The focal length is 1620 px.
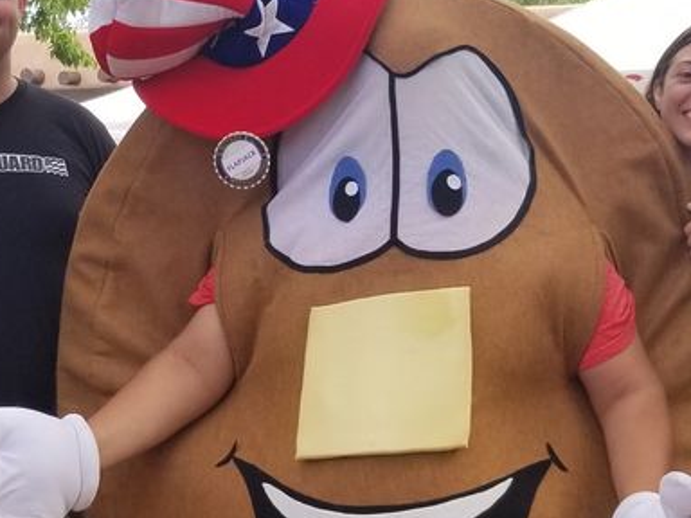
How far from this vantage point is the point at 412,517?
2.67 meters

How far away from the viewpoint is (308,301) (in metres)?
2.78

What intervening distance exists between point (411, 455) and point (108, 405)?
1.89 feet

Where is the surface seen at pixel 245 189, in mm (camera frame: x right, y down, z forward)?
(-180, -125, 2902)

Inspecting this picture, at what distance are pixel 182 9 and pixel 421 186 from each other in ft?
1.74

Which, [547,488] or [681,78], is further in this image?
[681,78]

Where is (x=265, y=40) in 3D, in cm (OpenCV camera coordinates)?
(-14, -39, 289)

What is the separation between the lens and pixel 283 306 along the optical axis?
281 cm

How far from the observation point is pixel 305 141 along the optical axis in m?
2.87

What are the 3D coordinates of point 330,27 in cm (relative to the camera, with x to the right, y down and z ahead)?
(-3, -41, 285)

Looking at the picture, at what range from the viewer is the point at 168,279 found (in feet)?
9.81

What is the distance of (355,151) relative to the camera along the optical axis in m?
2.82

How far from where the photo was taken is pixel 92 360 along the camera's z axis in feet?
9.76

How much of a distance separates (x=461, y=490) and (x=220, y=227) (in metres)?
0.68

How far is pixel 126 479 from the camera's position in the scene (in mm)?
2957

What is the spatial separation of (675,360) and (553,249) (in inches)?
12.0

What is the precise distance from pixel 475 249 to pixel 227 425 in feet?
1.82

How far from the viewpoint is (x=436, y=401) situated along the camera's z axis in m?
2.65

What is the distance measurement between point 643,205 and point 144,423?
0.95m
